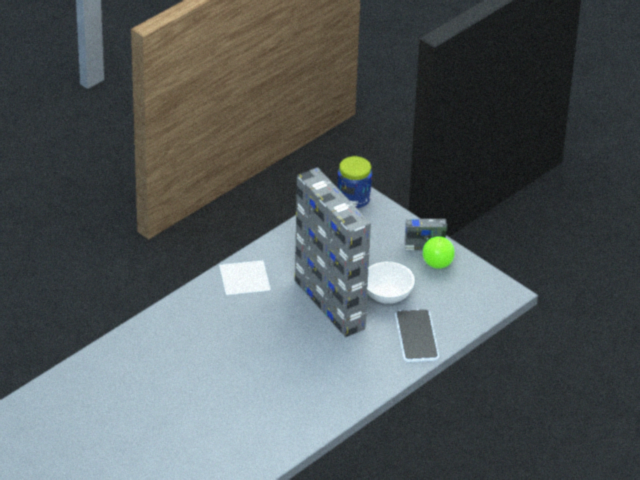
[request] What's the actual width across the bowl seen at (x=389, y=282)? [m] Return JSON.
[reply] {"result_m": 0.1}
[request] How far is the box seen at (x=332, y=252) from me, looking through this camera? [m] Return JSON.
[reply] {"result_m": 5.2}
[request] the tile seen at (x=244, y=277), width
[m] Return JSON.
[reply] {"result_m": 0.1}
[request] Give the depth of the jar seen at (x=355, y=180) relative to the camera. [m] Return JSON.
[reply] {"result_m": 5.6}
